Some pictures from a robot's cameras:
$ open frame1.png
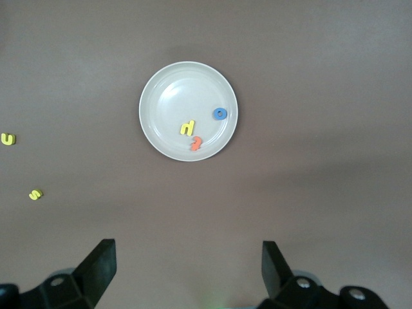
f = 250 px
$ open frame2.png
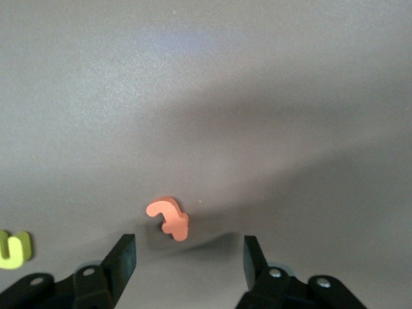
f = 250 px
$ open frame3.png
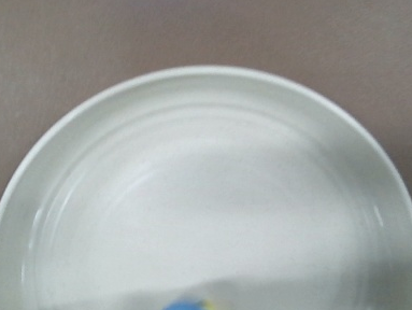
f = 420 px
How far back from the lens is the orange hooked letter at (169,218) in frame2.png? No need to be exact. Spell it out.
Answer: Sixteen centimetres
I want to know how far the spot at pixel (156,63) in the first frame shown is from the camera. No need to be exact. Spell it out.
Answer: Fifty centimetres
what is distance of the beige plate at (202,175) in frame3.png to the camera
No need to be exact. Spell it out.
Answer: Twenty centimetres
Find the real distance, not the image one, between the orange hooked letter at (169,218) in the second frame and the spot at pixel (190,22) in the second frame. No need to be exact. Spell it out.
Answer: Eleven centimetres
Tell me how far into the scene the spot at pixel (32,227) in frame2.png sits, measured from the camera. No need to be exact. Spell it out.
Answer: Sixteen centimetres
